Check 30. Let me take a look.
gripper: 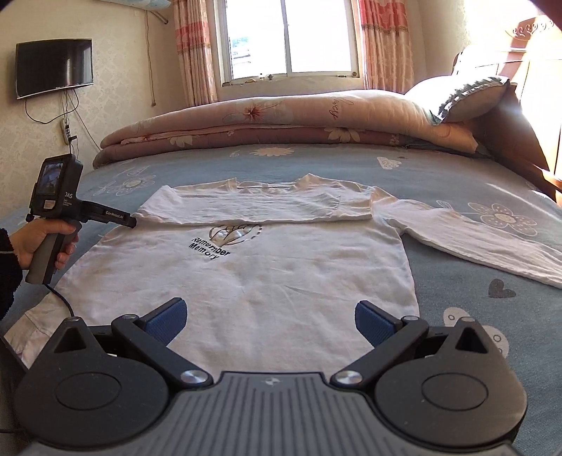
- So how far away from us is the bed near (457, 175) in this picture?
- About 0.551 m.
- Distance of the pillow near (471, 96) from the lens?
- About 0.644 m.
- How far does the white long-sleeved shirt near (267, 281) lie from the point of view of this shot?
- About 0.276 m.
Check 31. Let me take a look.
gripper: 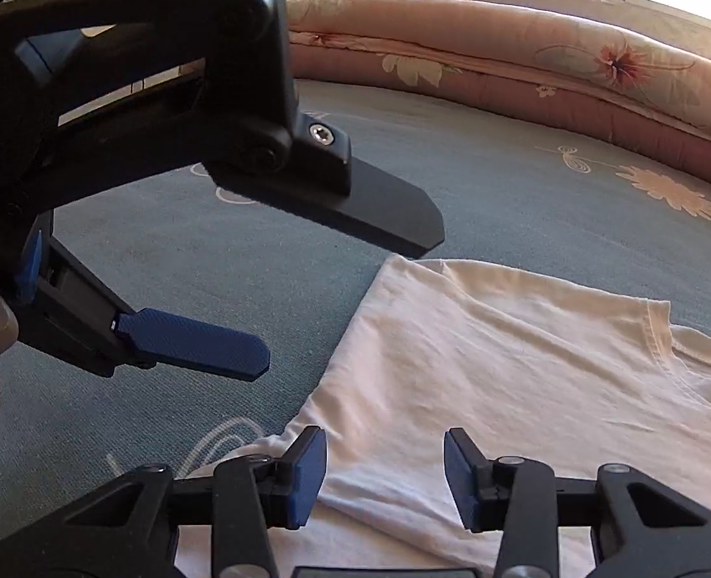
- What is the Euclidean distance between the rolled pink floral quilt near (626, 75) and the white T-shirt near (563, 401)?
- About 0.645 m.
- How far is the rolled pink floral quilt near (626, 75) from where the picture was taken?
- About 0.605 m.
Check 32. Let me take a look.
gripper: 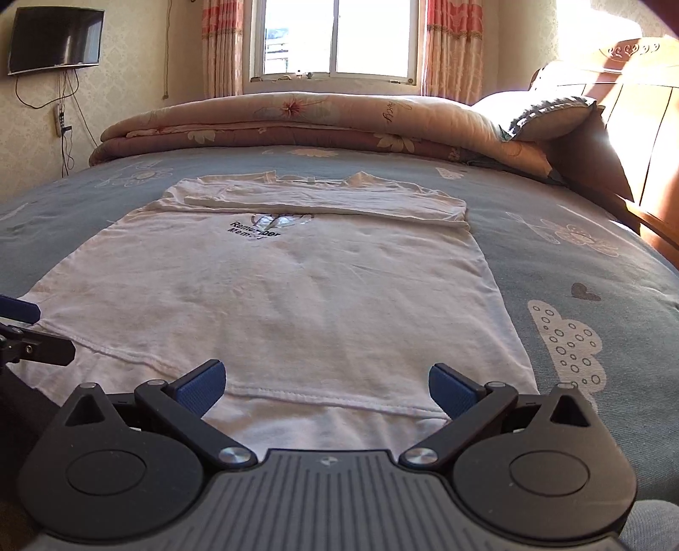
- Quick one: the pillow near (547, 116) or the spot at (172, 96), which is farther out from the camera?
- The spot at (172, 96).
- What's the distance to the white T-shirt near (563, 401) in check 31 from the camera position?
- About 0.208 m.
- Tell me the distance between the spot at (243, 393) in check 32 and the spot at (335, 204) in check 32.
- About 0.316 m.
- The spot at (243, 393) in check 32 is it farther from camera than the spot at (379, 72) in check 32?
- No.
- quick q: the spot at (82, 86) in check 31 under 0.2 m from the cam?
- Yes.
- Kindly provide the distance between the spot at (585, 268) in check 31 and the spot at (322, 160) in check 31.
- About 0.284 m.
